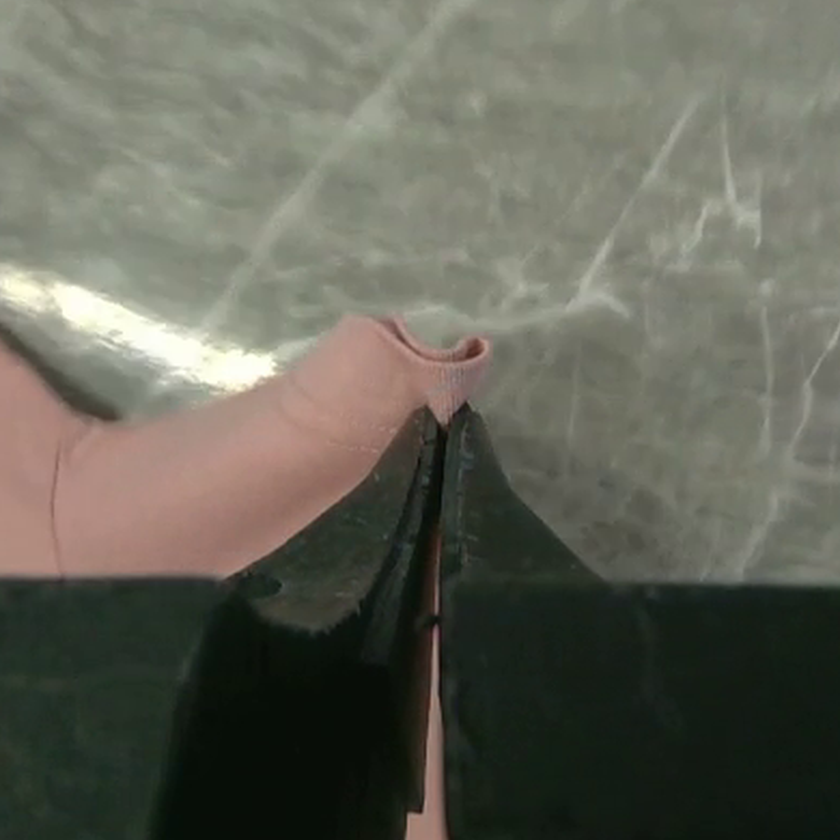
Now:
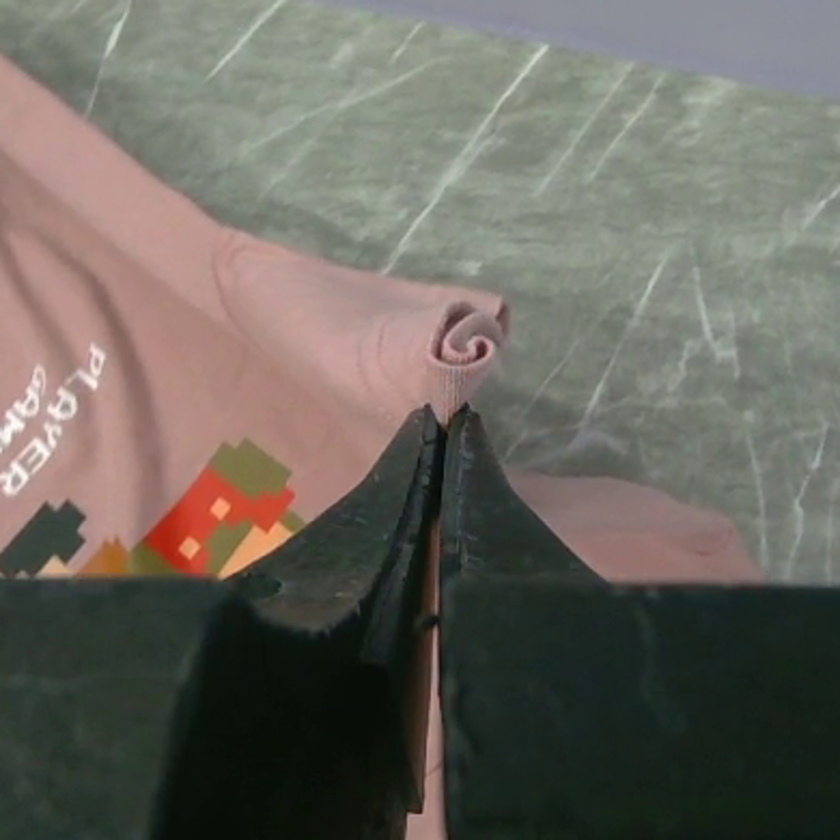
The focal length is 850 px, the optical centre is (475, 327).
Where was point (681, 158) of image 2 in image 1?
out of view
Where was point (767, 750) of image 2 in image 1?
on the gripper
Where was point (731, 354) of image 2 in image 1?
[754, 217]
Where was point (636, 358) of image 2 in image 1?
[649, 214]
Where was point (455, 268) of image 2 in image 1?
[456, 99]
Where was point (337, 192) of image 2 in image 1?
[328, 3]
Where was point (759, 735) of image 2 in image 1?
on the gripper
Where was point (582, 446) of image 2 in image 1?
[582, 306]
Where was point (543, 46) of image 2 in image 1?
out of view
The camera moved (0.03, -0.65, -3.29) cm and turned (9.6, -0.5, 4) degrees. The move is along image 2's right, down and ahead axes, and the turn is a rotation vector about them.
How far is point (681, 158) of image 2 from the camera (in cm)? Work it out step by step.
Same point in image 1: out of view, so can't triangulate
Depth by eye ≈ 41.0 cm
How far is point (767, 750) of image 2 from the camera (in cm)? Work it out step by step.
Same point in image 1: it moves with the camera, so can't triangulate
Depth by eye ≈ 3.0 cm
